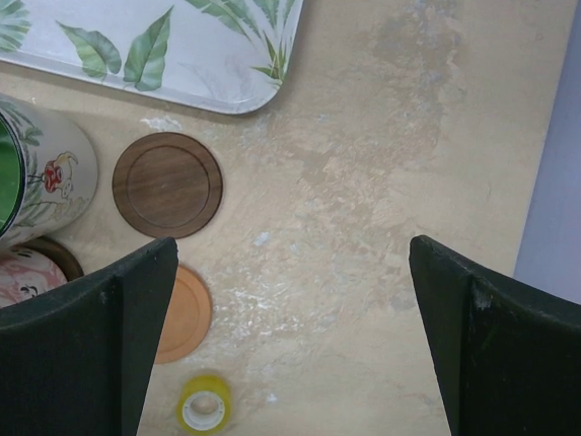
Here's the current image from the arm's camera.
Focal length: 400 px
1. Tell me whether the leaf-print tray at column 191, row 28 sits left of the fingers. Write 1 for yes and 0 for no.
1
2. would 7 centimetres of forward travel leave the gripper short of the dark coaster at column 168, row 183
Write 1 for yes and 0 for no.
1
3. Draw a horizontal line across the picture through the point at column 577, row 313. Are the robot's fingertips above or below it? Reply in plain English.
The robot's fingertips appear above the point at column 577, row 313 in the picture.
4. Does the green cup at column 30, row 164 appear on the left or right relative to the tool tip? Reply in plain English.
From the hand's current position, the green cup at column 30, row 164 is to the left.
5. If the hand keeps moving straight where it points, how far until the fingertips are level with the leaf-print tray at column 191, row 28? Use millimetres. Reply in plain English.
Looking down the gripper's axis, the fingertips are behind the leaf-print tray at column 191, row 28 by 232 millimetres.
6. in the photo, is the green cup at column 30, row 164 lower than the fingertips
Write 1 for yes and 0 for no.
0.
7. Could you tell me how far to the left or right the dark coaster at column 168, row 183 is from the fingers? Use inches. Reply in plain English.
I need to move sideways to line up with the dark coaster at column 168, row 183, and the move is 4.1 inches left.
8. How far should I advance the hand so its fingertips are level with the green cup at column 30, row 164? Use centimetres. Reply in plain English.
The approach depth from the fingertips to the green cup at column 30, row 164 is about 7.4 centimetres.
